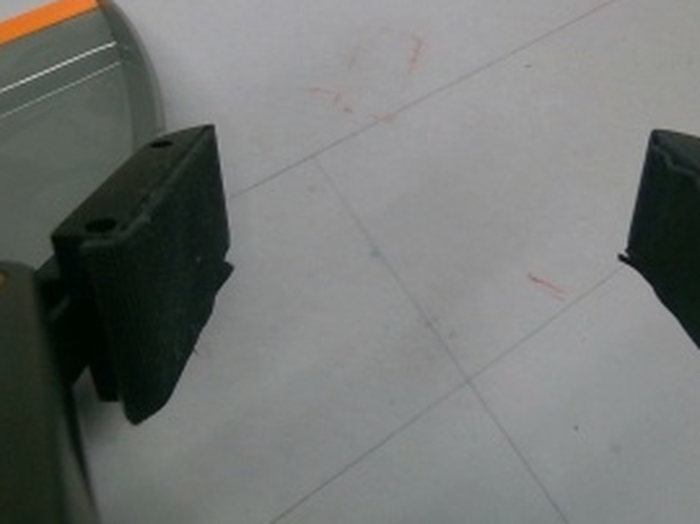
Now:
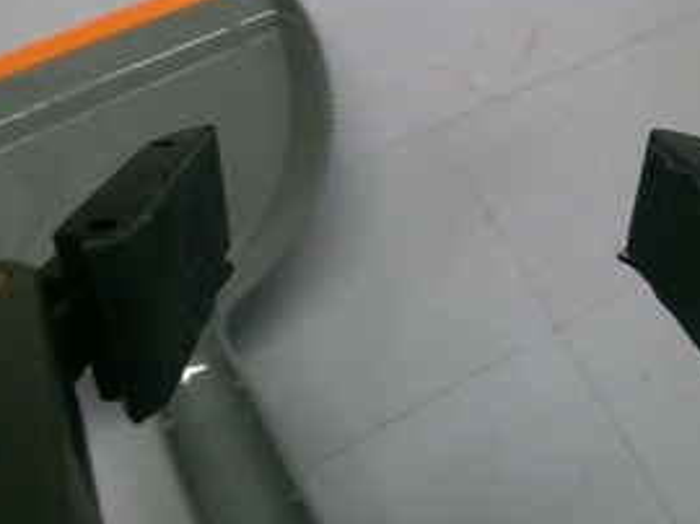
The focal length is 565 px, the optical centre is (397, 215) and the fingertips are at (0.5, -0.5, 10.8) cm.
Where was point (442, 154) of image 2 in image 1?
[317, 187]
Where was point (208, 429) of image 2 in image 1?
out of view
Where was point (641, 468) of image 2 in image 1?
out of view
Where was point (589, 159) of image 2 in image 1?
[490, 177]
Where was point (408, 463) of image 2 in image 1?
out of view
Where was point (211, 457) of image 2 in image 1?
out of view
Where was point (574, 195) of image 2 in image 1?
[476, 220]
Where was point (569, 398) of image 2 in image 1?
[487, 465]
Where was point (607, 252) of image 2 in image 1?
[521, 283]
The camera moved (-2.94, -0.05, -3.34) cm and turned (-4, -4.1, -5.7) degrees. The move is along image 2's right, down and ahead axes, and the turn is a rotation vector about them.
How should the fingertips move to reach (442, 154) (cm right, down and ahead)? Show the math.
Match in image 1: (317, 187)
Lens distortion: small
With the camera's turn undone = (317, 187) rotated by (4, 4.1, 5.7) degrees = (363, 142)
Disparity in x = 363 - 442 = -79 px
Pixels from centre = 363 - 397 = -34 px
Depth = (focal length * move right - pixels from centre * move ahead) / disparity = (565 * (-2.94) - (-34) * (-3.34)) / (-79) = (-1661.1 - 113.56) / (-79) = -1774.66 / (-79) = 22.5 cm
Right of the camera = (x - centre x) * depth / focal length = (442 - 397) * 22.5 / 565 = 1.8 cm
Down from the camera = (y - centre y) * depth / focal length = (154 - 215) * 22.5 / 565 = -2.4 cm
From the fingertips = (right, down, depth) - fingertips = (1.8, -2.4, 22.5) - (0.5, -0.5, 10.8) = (1.3, -1.9, 11.7) cm
Would the fingertips close on that exact spot? no
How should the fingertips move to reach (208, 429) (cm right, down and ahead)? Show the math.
Match in image 1: out of view, so can't triangulate
Depth ≈ 16.2 cm
Right of the camera = (x - centre x) * depth / focal length = (208 - 397) * 16.2 / 565 = -5.4 cm
Down from the camera = (y - centre y) * depth / focal length = (429 - 215) * 16.2 / 565 = 6.1 cm
From the fingertips = (right, down, depth) - fingertips = (-5.4, 6.1, 16.2) - (0.5, -0.5, 10.8) = (-5.9, 6.6, 5.4) cm
Would the fingertips close on that exact spot? no
